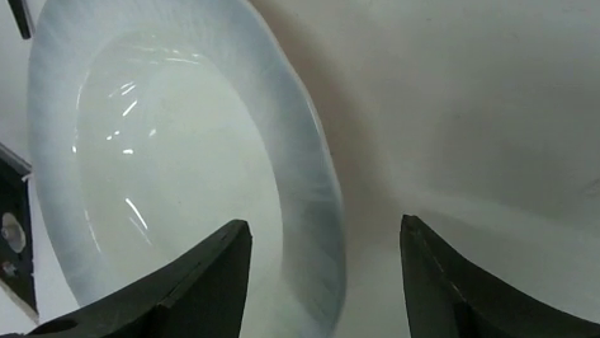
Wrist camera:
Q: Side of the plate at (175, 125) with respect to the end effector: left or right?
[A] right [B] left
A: [B] left
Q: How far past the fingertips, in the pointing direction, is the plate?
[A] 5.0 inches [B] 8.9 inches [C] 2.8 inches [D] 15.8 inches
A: [C] 2.8 inches
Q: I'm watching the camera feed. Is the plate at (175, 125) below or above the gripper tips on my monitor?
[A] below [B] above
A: [B] above
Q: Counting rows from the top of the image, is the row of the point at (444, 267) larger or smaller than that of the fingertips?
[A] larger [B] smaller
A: [A] larger
